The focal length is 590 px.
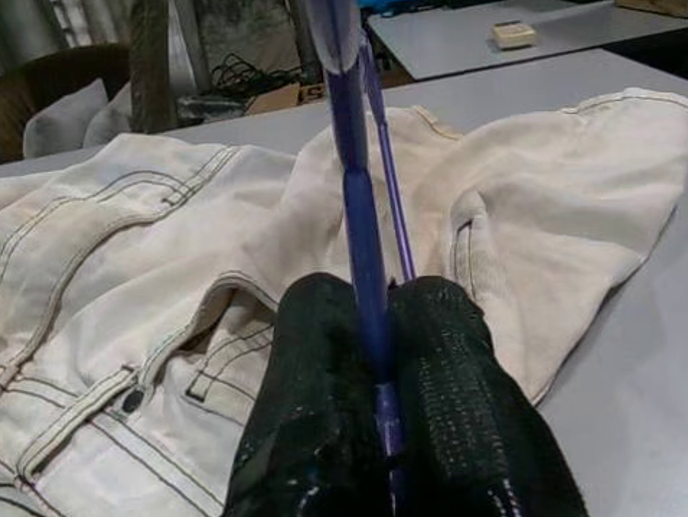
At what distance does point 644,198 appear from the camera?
0.984ft

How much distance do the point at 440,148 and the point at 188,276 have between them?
0.274 m

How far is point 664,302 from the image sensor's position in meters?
0.250

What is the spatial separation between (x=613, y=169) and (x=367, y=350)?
0.955 ft

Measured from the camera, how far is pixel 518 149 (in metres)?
0.375

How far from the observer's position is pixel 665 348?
22.5 centimetres

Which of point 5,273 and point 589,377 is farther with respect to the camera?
point 5,273

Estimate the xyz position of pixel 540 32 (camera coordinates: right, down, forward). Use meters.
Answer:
(0.280, -0.322, 0.848)

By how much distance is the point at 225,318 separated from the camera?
21.4 centimetres

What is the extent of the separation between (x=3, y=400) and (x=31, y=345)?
31mm

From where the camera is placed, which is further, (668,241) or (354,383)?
(668,241)

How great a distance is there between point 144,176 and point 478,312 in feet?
0.878

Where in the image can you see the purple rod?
(351,146)

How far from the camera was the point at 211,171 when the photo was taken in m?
0.311

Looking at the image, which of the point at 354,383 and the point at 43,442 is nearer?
the point at 354,383

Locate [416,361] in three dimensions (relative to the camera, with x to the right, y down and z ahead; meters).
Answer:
(0.009, 0.013, 0.073)

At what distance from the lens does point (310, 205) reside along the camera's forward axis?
27.4cm

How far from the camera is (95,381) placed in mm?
222
